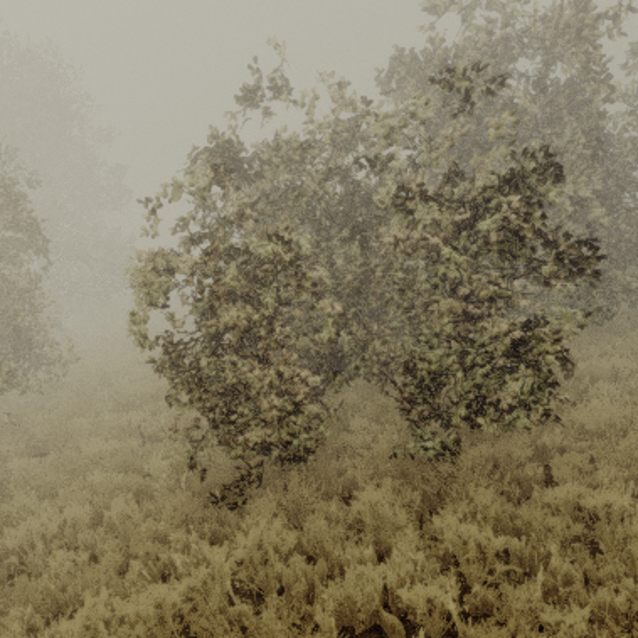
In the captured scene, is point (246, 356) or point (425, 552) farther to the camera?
point (246, 356)

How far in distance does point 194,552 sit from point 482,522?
113 inches

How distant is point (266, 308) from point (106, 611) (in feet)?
11.5

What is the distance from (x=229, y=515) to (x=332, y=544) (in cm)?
152

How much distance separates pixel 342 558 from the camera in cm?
511

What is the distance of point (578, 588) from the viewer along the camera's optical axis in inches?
177

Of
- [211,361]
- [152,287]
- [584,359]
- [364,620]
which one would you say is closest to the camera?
[364,620]

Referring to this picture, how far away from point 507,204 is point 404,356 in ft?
8.34

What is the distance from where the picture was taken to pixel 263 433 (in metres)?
5.93

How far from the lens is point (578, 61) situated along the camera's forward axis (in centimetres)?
1007

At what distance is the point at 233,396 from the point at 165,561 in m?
2.10

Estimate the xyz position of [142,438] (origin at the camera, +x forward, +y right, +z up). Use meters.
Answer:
(9.41, -3.28, -2.21)

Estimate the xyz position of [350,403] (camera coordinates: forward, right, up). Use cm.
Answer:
(931, 48, -146)

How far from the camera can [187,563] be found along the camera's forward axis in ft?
17.8

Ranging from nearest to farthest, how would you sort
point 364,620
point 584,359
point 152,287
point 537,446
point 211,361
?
point 364,620, point 152,287, point 211,361, point 537,446, point 584,359

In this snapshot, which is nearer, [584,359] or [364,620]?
[364,620]

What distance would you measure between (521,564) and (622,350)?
6830mm

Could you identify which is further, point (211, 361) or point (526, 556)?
point (211, 361)

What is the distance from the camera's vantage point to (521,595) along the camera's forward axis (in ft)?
14.2

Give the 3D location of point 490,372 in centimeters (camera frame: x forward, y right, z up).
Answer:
(597, 175, -59)

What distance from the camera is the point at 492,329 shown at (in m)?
6.04

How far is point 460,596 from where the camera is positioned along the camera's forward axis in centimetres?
493

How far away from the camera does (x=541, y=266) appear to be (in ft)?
20.9
